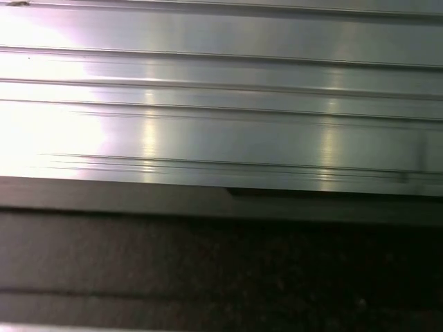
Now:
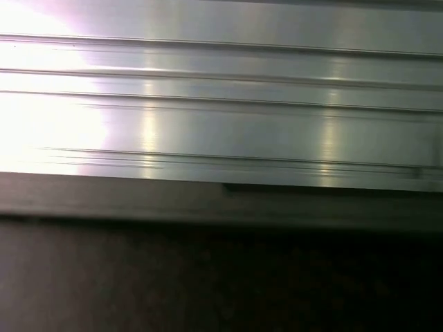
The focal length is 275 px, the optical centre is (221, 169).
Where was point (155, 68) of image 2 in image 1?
[155, 79]
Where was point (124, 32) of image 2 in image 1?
[126, 43]
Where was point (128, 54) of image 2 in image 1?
[129, 65]
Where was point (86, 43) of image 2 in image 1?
[88, 54]
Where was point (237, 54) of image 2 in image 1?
[237, 64]
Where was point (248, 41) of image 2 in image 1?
[248, 52]
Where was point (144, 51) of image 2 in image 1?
[145, 62]
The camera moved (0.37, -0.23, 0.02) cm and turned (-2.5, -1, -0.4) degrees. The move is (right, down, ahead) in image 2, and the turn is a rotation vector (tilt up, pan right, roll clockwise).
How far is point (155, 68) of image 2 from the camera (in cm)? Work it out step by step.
In image 1: (155, 79)
Lens distortion: small
Corrected for the turn = (155, 79) rotated by (2.5, 1, 0.4) degrees = (160, 65)
Disparity in x = 160 - 155 = 5 px, too small to triangulate
Estimated depth ~ 18.5 cm
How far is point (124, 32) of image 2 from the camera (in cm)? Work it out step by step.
In image 1: (126, 43)
Lens distortion: small
Corrected for the turn = (126, 43) rotated by (2.5, 1, 0.4) degrees = (130, 28)
Disparity in x = 130 - 124 = 6 px, too small to triangulate
Estimated depth ~ 18.3 cm
